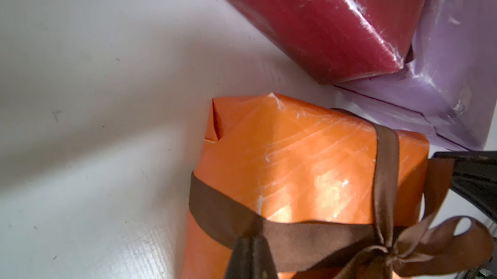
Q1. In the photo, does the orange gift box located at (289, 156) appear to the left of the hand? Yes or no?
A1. no

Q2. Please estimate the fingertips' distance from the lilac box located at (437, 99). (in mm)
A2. 162mm

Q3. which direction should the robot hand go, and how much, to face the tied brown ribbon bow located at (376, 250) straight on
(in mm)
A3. 69mm right, 33mm down

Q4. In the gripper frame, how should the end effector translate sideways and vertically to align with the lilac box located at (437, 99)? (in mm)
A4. 132mm right, 22mm up

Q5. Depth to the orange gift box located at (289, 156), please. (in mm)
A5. 111mm

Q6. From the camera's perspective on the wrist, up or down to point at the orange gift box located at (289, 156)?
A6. up

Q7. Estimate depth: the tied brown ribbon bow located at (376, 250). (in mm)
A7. 131mm

